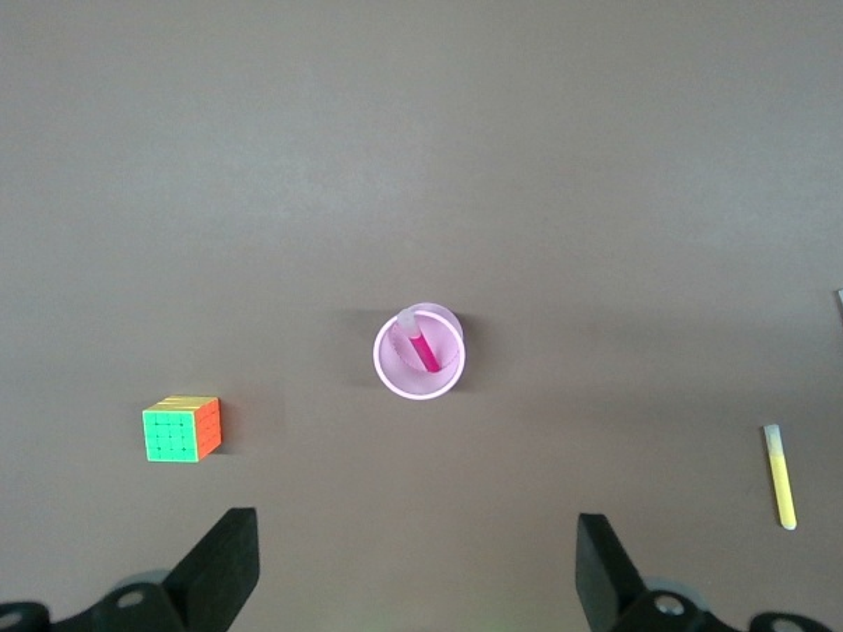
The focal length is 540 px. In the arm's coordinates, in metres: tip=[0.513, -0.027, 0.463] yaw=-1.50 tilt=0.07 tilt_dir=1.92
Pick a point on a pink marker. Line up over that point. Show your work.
Pink marker: at (408, 325)
Spot straight below the gripper: (471, 351)
Offset right in the picture: about -0.057 m
Offset up in the picture: about 0.039 m
Picture right, in the arm's axes = (cos(yaw), sin(yaw)) = (cos(-1.50), sin(-1.50)) = (0.071, -0.997)
Picture up, in the arm's axes = (-sin(yaw), cos(yaw)) = (0.997, 0.071)
Move = offset right * picture right + offset up * picture up = -0.057 * (0.071, -0.997) + 0.039 * (0.997, 0.071) = (0.035, 0.060) m
Goal = tip + move = (0.513, -0.027) + (0.035, 0.060) = (0.548, 0.033) m
Distance to move = sqrt(0.035^2 + 0.060^2) = 0.069 m
Lined up before the move (within 0.02 m)? 0.069 >= 0.02, so no
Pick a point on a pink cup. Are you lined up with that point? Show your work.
Pink cup: at (401, 371)
Spot straight below the gripper: (471, 351)
Offset right in the picture: about -0.073 m
Offset up in the picture: about -0.015 m
Picture right, in the arm's axes = (cos(yaw), sin(yaw)) = (cos(-1.50), sin(-1.50)) = (0.071, -0.997)
Picture up, in the arm's axes = (-sin(yaw), cos(yaw)) = (0.997, 0.071)
Move = offset right * picture right + offset up * picture up = -0.073 * (0.071, -0.997) + (-0.015) * (0.997, 0.071) = (-0.020, 0.072) m
Goal = tip + move = (0.513, -0.027) + (-0.020, 0.072) = (0.493, 0.045) m
Distance to move = sqrt((-0.020)^2 + 0.072^2) = 0.075 m
Lined up (within 0.02 m)? 0.075 >= 0.02, so no
